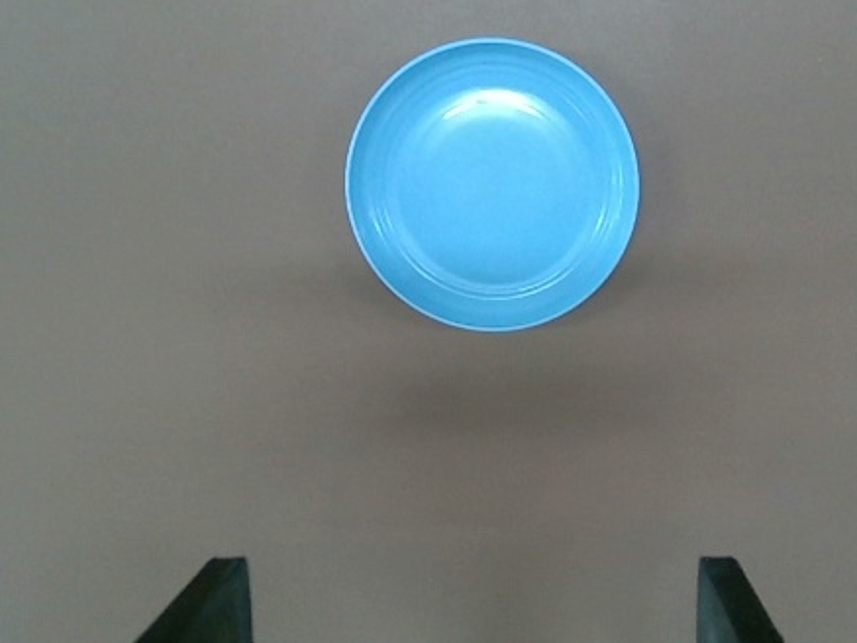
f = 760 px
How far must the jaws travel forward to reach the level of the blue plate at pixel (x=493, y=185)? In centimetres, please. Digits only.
37.7
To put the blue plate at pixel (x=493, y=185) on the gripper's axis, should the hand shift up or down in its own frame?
up
